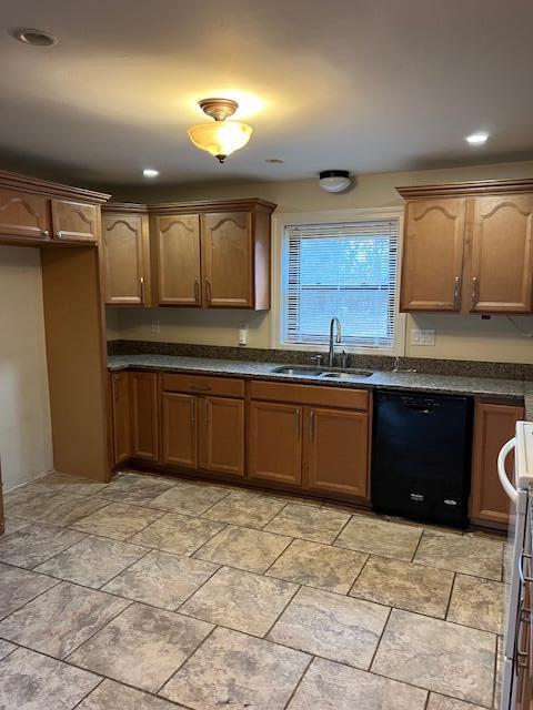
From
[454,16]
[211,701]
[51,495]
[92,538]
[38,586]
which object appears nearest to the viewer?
[454,16]

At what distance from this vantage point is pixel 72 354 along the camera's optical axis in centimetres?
408

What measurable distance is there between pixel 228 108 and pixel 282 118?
1.09 feet

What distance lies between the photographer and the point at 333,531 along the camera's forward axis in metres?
3.32

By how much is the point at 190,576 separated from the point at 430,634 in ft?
3.98

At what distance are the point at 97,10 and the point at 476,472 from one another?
9.94 feet

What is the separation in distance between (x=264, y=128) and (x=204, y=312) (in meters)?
2.05

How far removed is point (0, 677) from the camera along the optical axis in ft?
6.84

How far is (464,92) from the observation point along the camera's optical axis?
90.4 inches

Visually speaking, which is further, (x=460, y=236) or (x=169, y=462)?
(x=169, y=462)

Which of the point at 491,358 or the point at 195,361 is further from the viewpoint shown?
the point at 195,361

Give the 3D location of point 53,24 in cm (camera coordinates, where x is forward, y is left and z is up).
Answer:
(173, 69, 108)

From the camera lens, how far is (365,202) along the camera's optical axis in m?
3.95

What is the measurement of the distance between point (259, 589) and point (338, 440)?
1.24 meters

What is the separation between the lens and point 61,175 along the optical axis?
4.10m

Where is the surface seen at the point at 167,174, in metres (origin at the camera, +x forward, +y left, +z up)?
(4.05, 0.76, 1.38)

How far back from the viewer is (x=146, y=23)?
1.72 m

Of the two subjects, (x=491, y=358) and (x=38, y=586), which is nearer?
(x=38, y=586)

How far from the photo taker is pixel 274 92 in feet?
7.54

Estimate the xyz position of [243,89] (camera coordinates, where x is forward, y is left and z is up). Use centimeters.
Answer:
(227, 10, 114)

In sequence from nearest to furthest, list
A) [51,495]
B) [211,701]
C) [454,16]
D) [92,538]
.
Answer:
[454,16] → [211,701] → [92,538] → [51,495]

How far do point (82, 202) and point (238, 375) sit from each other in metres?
1.62

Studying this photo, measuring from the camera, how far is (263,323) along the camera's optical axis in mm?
4402
